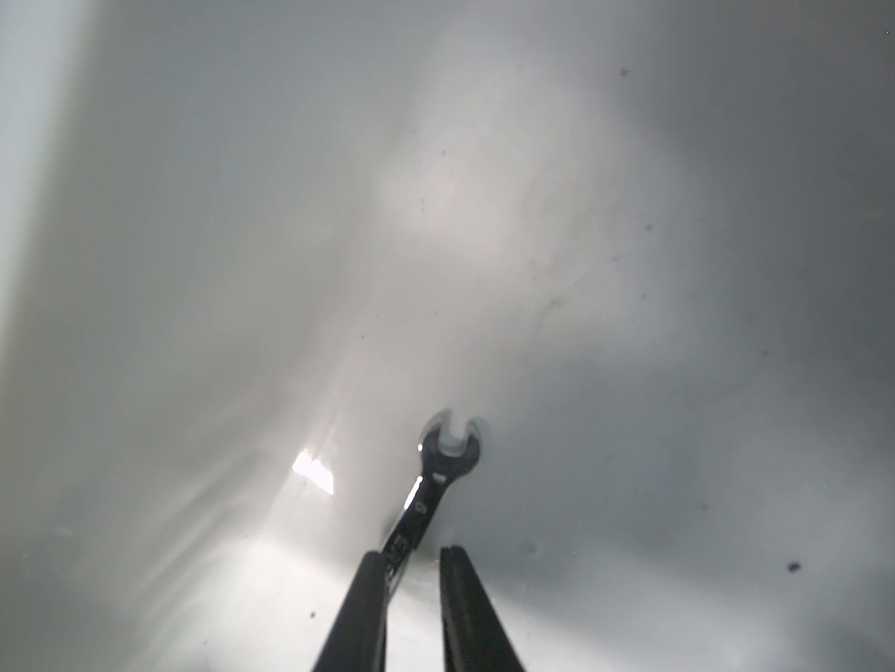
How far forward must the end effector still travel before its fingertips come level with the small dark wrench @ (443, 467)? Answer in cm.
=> approximately 0.9 centimeters
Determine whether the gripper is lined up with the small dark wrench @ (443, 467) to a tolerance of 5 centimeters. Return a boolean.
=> true
